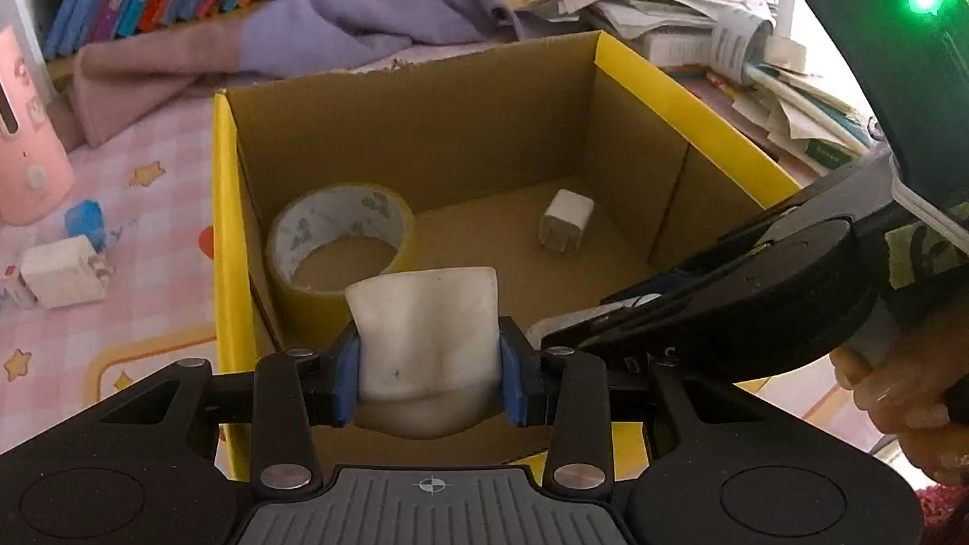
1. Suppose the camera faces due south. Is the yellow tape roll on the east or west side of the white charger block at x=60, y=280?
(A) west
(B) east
A
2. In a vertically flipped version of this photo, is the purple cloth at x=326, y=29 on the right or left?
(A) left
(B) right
A
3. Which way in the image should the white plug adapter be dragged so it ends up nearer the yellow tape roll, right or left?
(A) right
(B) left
B
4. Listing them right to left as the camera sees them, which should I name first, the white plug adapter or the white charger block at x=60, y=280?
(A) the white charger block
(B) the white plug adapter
B
